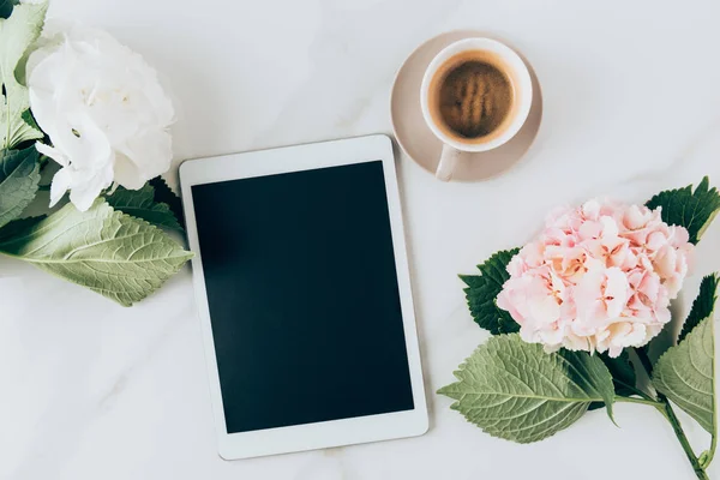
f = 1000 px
Straight-line distance, the coffee cup at (474,99) to the saucer at (429,142): 1.9 inches.
By my estimate, the white coffee cup at (509,120) is 30.2 inches from the camera.
Looking through the camera, the coffee cup at (474,99) is about 30.5 inches away.
The pink hydrangea flower at (598,277) lies at roughly 27.3 inches from the camera.
Along the camera's viewing axis, the saucer is 30.9 inches out.
